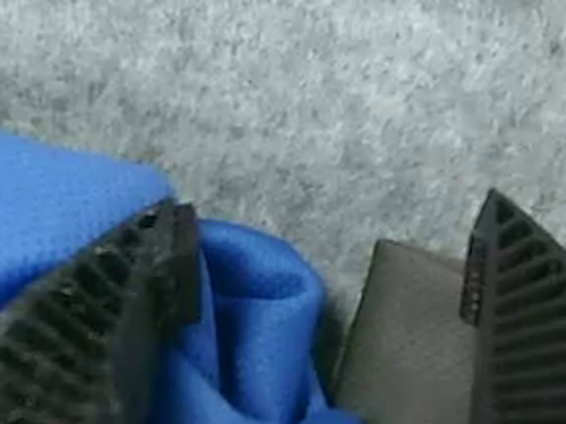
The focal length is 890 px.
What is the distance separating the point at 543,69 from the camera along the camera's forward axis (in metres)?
0.159

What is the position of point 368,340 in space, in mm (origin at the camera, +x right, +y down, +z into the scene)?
(14, 21, 149)

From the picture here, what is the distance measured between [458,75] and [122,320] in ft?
0.258

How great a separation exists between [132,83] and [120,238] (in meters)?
0.035

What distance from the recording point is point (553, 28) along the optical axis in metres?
0.159

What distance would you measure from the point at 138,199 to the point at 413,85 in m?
0.054

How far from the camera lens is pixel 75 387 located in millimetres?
99

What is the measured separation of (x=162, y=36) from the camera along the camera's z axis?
5.78 inches

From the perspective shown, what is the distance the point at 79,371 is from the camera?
0.333 feet

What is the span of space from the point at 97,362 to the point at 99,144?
0.171 feet

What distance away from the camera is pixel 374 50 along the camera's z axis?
0.504 feet

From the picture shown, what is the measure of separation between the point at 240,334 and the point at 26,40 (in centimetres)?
5.9

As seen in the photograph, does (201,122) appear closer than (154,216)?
No

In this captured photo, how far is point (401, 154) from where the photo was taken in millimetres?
156

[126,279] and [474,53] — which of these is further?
[474,53]

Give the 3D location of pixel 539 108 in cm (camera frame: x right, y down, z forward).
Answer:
(4.6, -1.8, 16.0)

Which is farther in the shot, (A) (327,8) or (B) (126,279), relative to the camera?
(A) (327,8)

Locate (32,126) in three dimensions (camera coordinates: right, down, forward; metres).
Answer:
(-0.041, -0.014, 0.144)

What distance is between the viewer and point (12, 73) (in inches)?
5.62

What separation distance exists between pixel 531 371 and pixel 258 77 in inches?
2.81

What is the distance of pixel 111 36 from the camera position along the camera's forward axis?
0.145 m
